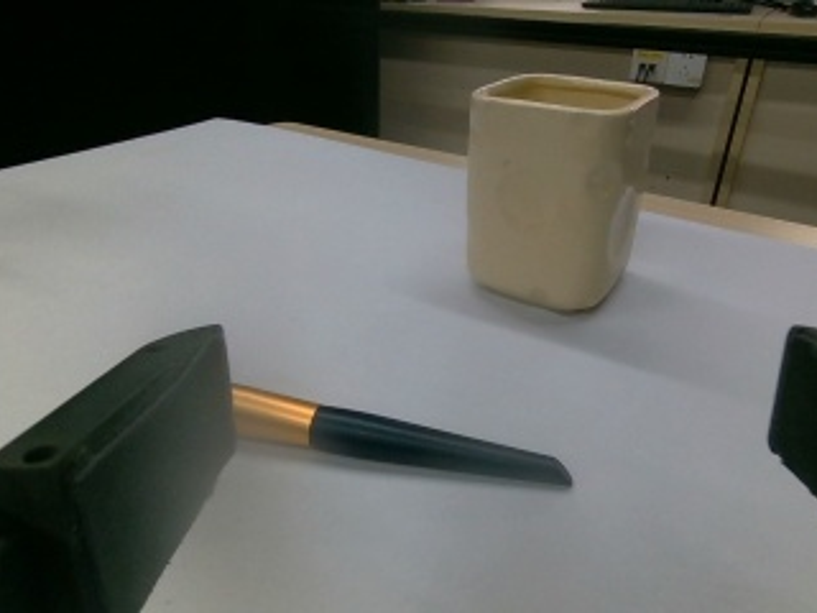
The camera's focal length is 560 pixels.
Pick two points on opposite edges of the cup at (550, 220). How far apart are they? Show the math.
Actual size ~ 13.3 cm
Opposite edges: (540, 306), (567, 77)
Apparent size = sqrt((567 - 540)**2 + (306 - 77)**2) = 231 px
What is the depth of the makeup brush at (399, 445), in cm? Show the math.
Actual size ~ 1.5 cm
Opposite edges: (396, 462), (404, 422)
Apparent size = sqrt((404 - 396)**2 + (462 - 422)**2) = 41 px
Distance from the camera = focal length * actual size / apparent size = 560 * 1.5 / 41 = 20.5 cm
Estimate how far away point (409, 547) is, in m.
0.180
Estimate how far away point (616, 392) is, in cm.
24.6
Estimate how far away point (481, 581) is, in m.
0.170
